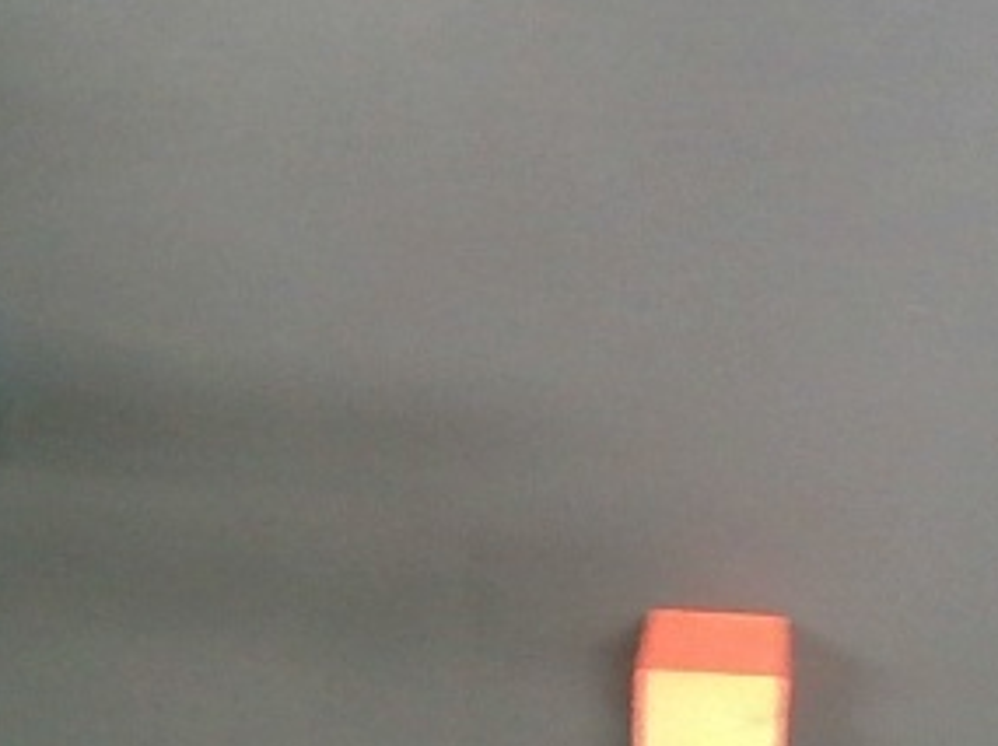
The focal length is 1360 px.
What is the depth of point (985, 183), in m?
0.56
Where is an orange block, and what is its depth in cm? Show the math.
Pixel: (712, 695)
Endpoints: (633, 703), (791, 712)
Span in pixels = √((791 − 633)² + (712 − 703)²) = 158 px
True span ≈ 6.6 cm
Distance from the camera = focal length × true span ÷ span in pixels = 1360 × 6.6 ÷ 158 = 56.8 cm
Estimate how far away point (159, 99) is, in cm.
59.2
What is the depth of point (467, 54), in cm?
57.1
